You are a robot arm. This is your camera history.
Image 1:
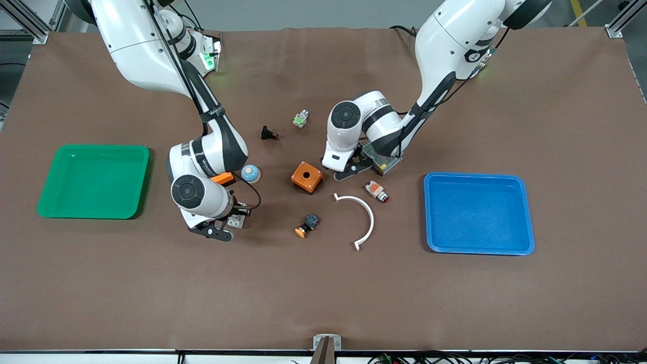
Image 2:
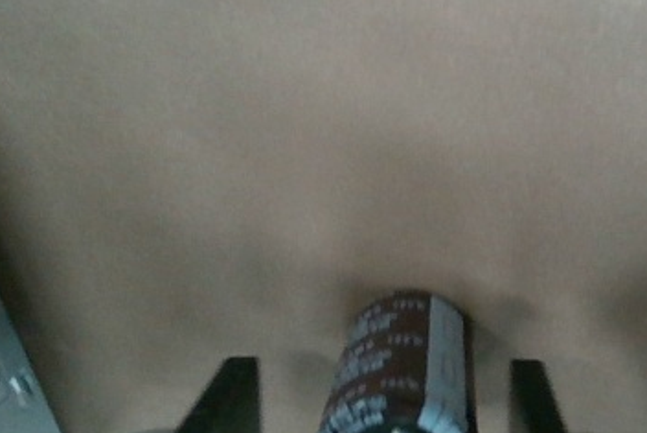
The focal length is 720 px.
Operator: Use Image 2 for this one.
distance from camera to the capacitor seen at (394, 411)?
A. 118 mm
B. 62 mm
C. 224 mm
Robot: A.
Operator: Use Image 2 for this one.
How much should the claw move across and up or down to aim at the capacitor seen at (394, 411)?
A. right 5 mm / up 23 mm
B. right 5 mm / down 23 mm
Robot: A.
